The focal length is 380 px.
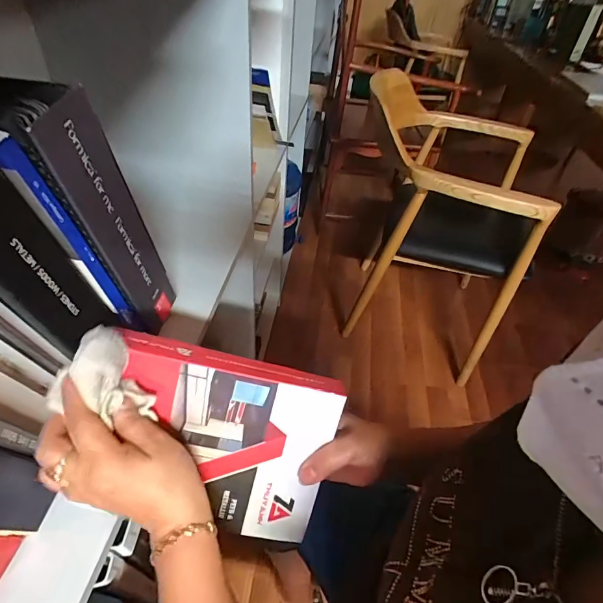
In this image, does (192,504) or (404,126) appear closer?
(192,504)

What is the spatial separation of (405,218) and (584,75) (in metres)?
1.053

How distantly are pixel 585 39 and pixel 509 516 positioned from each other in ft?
6.511

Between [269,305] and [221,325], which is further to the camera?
[269,305]

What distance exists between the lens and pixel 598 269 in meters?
1.637

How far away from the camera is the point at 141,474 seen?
10.94 inches

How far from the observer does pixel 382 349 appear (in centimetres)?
131.1

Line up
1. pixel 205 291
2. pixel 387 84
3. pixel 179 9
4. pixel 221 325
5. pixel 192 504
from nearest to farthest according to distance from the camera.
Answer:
pixel 192 504 < pixel 179 9 < pixel 205 291 < pixel 221 325 < pixel 387 84

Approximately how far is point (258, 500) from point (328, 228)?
1.811 m

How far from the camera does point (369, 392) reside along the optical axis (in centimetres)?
125.6

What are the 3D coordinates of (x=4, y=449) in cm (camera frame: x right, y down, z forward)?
(-23.1, 11.5, 29.6)

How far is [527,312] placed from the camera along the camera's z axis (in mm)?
1688

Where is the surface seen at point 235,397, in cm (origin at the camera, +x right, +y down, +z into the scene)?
(-5.8, 8.5, 33.6)

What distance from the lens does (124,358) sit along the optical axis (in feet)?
1.024

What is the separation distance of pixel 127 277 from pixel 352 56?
6.222 ft

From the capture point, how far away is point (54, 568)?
0.365 metres

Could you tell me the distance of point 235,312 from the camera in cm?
92.0

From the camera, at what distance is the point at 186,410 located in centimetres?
33.7

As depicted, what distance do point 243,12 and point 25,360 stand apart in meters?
0.488

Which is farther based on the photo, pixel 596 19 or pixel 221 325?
pixel 596 19

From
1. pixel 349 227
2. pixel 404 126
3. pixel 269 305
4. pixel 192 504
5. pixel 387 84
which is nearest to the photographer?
pixel 192 504

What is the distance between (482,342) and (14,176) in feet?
3.723

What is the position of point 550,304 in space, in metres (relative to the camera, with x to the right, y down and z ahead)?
(1.095, 0.013, 1.679)
